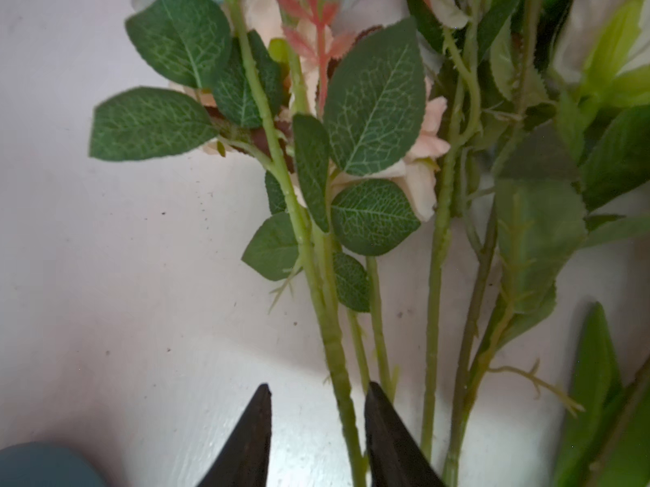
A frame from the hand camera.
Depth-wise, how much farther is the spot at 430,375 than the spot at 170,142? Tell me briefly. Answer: 4.5 cm behind.
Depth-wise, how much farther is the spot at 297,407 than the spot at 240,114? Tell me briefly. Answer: 4.0 cm behind.
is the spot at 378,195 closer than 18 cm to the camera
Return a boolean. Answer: true
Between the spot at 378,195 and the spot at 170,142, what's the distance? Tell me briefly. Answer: It comes to 7.3 cm.
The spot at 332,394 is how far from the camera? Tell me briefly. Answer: About 13.8 cm.
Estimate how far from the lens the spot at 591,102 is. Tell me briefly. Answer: I'd say 11.8 cm.
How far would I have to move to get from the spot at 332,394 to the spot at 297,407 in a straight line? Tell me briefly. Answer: Approximately 1.9 cm.
